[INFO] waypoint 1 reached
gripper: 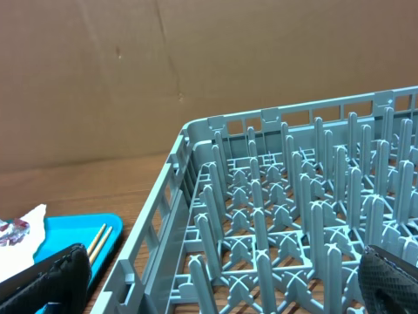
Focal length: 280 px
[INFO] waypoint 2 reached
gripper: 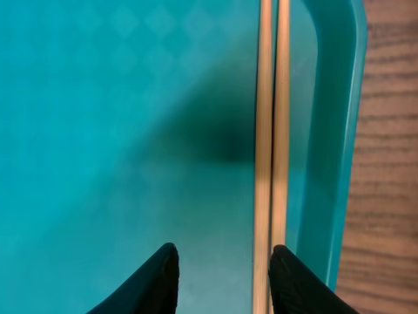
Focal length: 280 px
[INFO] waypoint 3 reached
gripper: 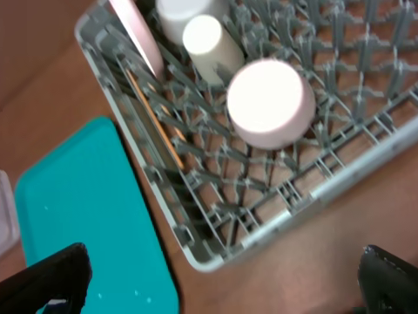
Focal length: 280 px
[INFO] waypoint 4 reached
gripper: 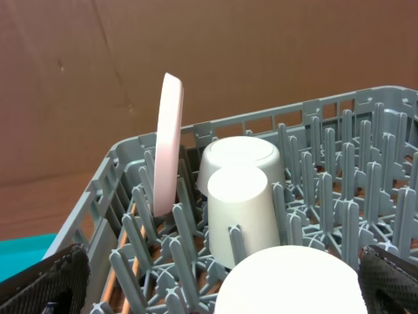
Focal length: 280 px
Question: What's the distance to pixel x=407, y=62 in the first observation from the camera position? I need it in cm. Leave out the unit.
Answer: 51.1

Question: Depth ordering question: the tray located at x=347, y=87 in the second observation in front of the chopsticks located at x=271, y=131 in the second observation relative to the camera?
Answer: Yes.

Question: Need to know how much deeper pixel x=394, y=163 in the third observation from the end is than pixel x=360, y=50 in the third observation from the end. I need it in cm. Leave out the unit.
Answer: 2.2

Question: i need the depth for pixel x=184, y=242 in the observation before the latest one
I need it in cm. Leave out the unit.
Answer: 35.8

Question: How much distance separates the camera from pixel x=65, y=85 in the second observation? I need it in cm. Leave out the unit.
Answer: 14.5

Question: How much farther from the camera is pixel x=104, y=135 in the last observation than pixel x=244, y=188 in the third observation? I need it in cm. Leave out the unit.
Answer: 19.0

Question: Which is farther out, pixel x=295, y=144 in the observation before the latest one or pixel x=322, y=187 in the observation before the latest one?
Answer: pixel x=295, y=144 in the observation before the latest one

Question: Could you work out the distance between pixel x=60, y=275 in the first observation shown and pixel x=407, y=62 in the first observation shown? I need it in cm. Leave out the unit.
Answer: 63.6

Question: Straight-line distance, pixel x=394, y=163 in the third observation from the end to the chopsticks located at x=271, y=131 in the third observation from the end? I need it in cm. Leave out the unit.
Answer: 6.1

